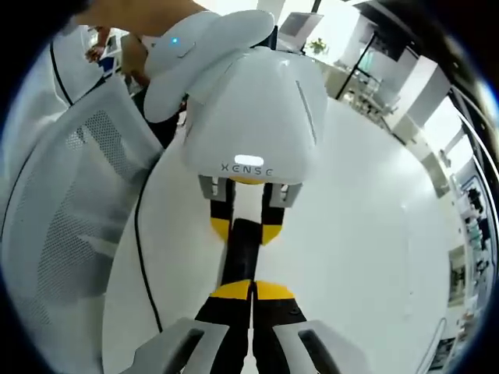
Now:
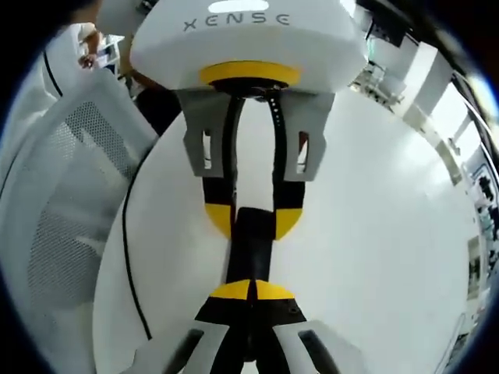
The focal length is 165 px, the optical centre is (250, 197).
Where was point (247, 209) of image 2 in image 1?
[241, 220]
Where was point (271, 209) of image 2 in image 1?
[259, 222]
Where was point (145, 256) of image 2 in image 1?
[156, 255]
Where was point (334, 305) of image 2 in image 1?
[310, 298]
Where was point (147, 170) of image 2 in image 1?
[156, 179]
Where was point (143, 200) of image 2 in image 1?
[153, 207]
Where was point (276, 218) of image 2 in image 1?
[265, 229]
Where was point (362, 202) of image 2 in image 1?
[339, 214]
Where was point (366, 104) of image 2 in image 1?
[356, 119]
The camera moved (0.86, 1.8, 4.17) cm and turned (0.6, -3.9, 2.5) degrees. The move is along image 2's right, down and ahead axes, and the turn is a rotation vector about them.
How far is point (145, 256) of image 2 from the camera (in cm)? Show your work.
In image 1: (156, 255)
Lens distortion: too large to triangulate
Depth ≈ 14.6 cm
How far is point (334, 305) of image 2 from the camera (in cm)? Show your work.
In image 1: (310, 298)
Lens distortion: too large to triangulate
Depth ≈ 13.9 cm
